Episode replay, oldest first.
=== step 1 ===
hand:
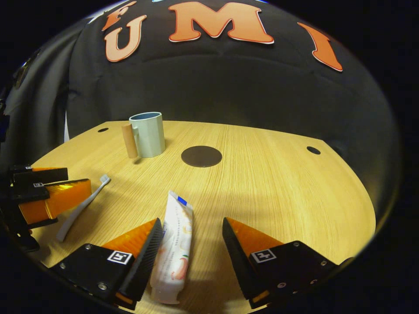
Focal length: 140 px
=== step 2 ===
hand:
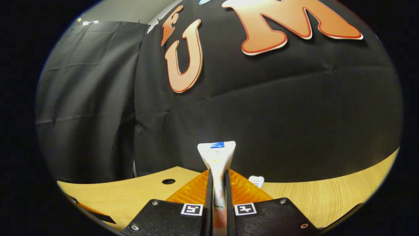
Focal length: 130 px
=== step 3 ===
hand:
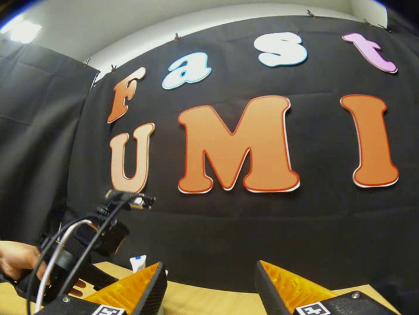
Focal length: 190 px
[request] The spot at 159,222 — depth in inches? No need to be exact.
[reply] ~23 inches.
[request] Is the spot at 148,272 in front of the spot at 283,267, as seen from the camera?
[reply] Yes.
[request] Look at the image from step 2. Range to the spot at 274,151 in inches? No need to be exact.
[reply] ~10 inches.
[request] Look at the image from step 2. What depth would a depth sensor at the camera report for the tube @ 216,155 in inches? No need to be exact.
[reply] ~6 inches.
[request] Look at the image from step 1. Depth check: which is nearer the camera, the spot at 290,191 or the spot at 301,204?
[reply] The spot at 301,204.
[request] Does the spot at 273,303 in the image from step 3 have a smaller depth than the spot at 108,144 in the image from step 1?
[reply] Yes.
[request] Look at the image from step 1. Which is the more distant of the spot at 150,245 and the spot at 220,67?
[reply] The spot at 220,67.
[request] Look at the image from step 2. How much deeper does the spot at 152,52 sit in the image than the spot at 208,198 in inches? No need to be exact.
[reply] ~22 inches.
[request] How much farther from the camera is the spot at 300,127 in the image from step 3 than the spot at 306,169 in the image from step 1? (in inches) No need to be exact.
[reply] 7 inches.
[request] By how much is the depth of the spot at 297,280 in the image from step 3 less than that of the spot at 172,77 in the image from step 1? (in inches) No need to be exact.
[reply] 13 inches.
